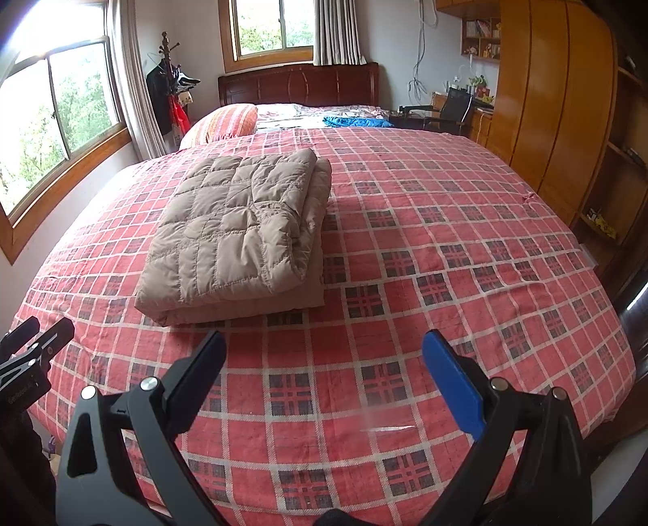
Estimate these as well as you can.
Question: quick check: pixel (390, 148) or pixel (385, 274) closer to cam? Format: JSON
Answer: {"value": "pixel (385, 274)"}

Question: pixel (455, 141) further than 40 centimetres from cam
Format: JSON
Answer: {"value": true}

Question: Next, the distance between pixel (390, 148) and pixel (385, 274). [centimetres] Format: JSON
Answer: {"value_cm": 46.7}

